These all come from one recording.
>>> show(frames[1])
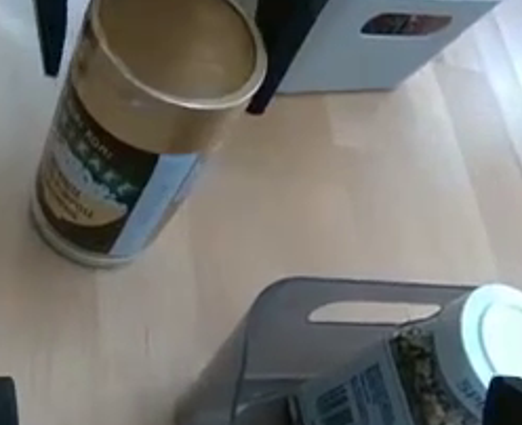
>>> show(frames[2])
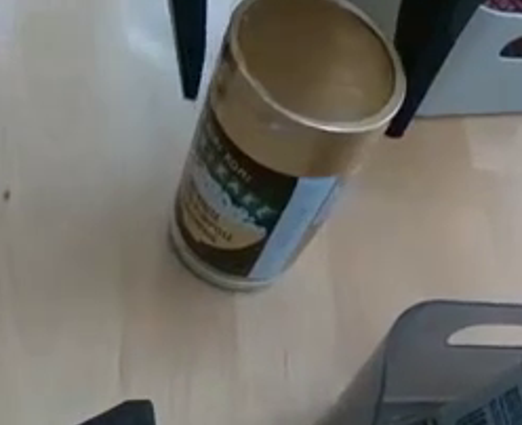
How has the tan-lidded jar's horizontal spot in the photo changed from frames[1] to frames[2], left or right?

right

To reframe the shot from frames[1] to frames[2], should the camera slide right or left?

left

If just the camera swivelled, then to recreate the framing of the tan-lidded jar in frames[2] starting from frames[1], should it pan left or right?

left

